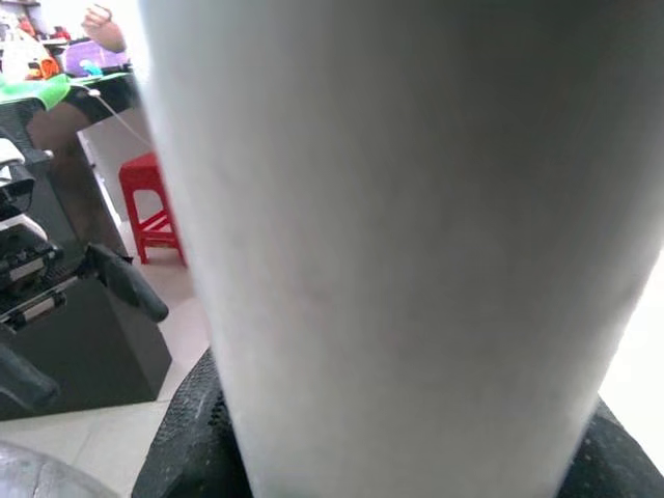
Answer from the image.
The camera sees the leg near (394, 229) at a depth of 4.0 cm.
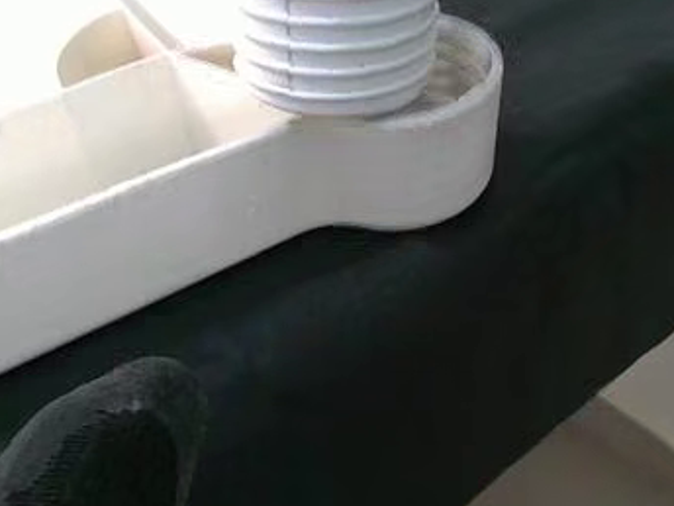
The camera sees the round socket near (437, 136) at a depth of 21.9 cm.
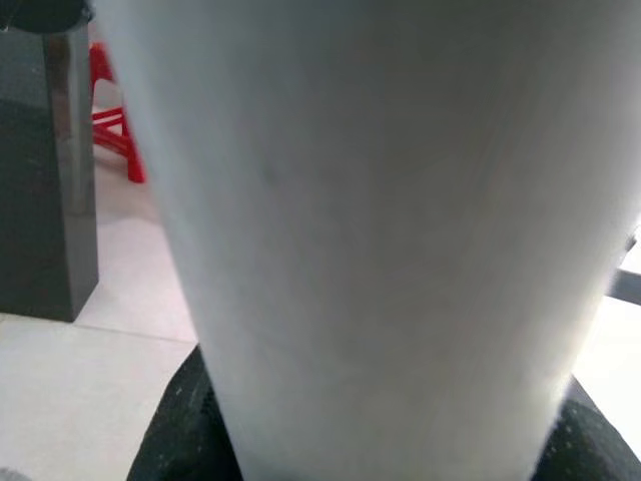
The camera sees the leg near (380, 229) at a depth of 4.3 cm.
